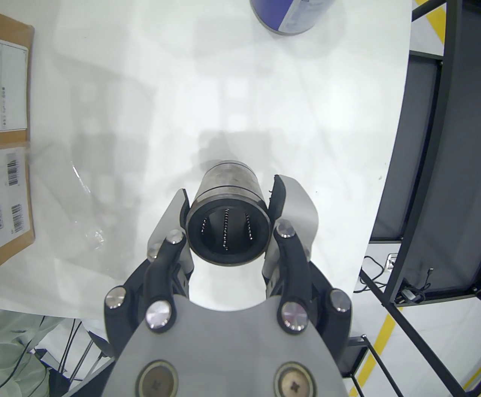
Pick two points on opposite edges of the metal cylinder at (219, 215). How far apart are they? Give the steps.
Physical span ≈ 4.6 cm
Edges: (186, 223), (266, 205)
Span in the image = √((266 − 186)² + (223 − 205)²) = 82 px
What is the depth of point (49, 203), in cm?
18.9
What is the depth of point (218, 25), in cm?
14.2
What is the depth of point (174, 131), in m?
0.17
